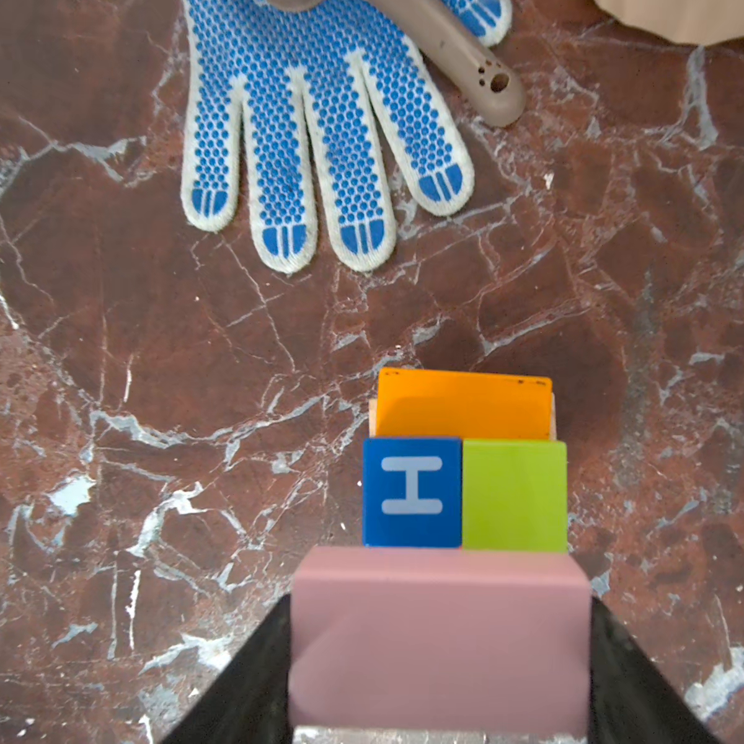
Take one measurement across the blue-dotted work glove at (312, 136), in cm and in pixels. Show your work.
Real size ≈ 12.4 cm
Edge pixels: (185, 136), (460, 136)
Apparent size = 460 − 185 = 275 px
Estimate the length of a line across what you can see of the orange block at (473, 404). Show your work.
Real size ≈ 5.8 cm
Edge pixels: (377, 402), (552, 406)
Apparent size = √((552 − 377)² + (406 − 402)²) = 175 px
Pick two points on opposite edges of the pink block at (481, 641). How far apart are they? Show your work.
Real size ≈ 5.9 cm
Edge pixels: (293, 634), (588, 645)
Apparent size = √((588 − 293)² + (645 − 634)²) = 295 px
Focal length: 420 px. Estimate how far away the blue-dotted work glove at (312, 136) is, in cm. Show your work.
Distance = focal length × real size ÷ apparent size = 420 × 12.4 ÷ 275 = 18.9 cm
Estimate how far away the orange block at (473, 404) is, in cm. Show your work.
Distance = focal length × real size ÷ apparent size = 420 × 5.8 ÷ 175 = 13.9 cm
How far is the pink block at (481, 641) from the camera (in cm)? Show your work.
Distance = focal length × real size ÷ apparent size = 420 × 5.9 ÷ 295 = 8.4 cm
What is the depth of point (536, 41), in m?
0.190
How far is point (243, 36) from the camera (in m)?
0.188
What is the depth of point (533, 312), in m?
0.185
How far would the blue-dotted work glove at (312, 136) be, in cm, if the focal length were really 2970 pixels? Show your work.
Distance = focal length × real size ÷ apparent size = 2970 × 12.4 ÷ 275 = 133.9 cm
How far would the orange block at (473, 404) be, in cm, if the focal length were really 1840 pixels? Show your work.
Distance = focal length × real size ÷ apparent size = 1840 × 5.8 ÷ 175 = 61.0 cm
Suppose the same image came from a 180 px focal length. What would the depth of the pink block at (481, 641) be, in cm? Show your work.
Distance = focal length × real size ÷ apparent size = 180 × 5.9 ÷ 295 = 3.6 cm
